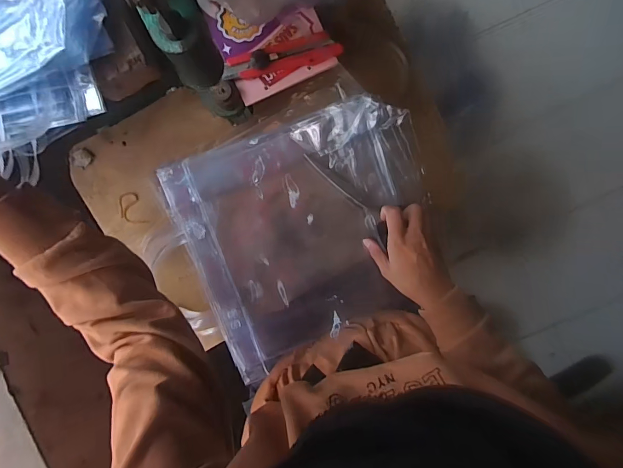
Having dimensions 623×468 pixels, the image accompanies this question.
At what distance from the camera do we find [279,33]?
1.452 ft

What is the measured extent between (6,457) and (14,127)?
35.1 cm

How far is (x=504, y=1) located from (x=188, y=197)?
1.317 meters

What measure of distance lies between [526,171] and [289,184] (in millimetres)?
1056

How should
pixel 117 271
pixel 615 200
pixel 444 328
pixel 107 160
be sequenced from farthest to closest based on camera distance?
pixel 615 200, pixel 107 160, pixel 444 328, pixel 117 271

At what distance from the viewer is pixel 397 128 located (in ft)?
1.614

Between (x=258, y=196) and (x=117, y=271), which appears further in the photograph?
(x=258, y=196)

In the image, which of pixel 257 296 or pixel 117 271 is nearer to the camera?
pixel 117 271

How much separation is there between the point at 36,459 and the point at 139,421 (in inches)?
9.43

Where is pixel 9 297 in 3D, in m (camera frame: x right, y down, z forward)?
(-0.371, 0.078, 0.452)

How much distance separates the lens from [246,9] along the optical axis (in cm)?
36.8

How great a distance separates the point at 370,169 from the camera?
48.6cm

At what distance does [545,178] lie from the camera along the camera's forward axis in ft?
3.952

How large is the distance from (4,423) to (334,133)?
0.492 metres

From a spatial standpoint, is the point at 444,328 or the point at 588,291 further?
the point at 588,291

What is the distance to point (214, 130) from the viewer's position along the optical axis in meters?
0.488

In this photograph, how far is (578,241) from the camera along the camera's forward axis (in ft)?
3.865

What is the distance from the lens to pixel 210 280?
0.482 metres

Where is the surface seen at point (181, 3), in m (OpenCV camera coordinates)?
(-0.098, -0.172, 0.275)

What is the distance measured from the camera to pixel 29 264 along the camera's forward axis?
0.316m

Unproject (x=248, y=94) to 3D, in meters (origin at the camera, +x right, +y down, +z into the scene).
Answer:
(-0.076, -0.169, 0.446)

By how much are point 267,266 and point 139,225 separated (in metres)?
0.176

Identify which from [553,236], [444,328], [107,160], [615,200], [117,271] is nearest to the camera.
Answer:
[117,271]
